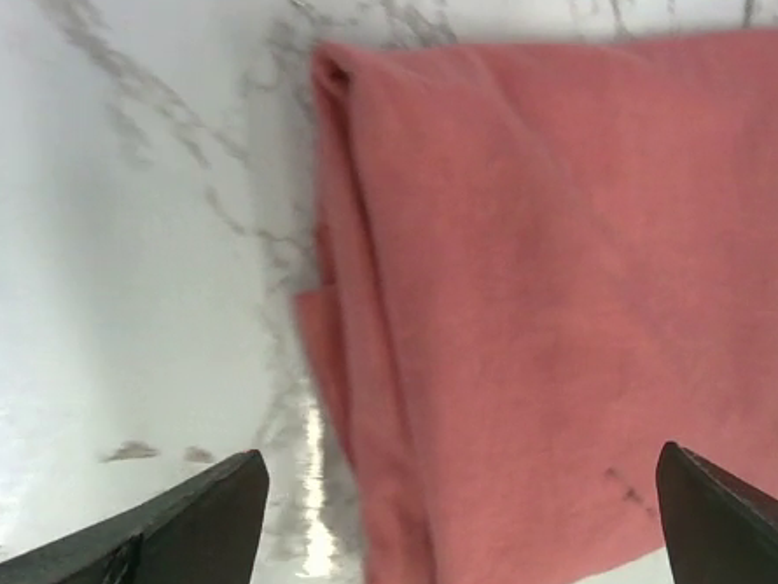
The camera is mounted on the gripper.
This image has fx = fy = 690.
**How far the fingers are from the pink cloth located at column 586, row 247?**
Approximately 111 mm.

